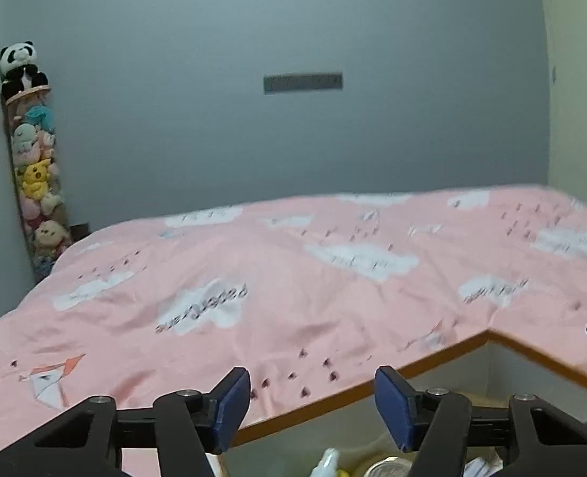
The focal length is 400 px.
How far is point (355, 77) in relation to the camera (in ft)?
6.632

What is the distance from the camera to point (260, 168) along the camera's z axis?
2096mm

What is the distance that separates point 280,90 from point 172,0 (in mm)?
788

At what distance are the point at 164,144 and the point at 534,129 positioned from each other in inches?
87.96

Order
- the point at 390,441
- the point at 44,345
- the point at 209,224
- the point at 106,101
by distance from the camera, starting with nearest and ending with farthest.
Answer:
the point at 390,441
the point at 44,345
the point at 209,224
the point at 106,101

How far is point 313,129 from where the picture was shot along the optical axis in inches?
81.77

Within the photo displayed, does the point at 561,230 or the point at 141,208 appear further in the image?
the point at 141,208

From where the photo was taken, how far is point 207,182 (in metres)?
2.078

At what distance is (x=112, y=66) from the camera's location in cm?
182.4

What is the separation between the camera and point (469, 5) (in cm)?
192.9

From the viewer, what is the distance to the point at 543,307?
0.554m

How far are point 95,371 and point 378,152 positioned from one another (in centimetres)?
193.7

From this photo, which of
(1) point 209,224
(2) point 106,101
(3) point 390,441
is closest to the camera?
(3) point 390,441

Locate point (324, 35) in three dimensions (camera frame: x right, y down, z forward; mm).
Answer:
(153, -1089, 1939)

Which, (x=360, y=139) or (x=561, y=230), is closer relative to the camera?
(x=561, y=230)

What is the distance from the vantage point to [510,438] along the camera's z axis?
0.246 ft

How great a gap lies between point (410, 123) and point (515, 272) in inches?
62.14

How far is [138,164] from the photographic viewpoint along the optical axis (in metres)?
1.995

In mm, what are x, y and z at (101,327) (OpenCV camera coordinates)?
(-331, 143, 617)

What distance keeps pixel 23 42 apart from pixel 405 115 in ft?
7.206

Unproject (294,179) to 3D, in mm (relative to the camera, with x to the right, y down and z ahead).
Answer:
(3, -318, 2136)

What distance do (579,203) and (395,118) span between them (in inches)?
50.32
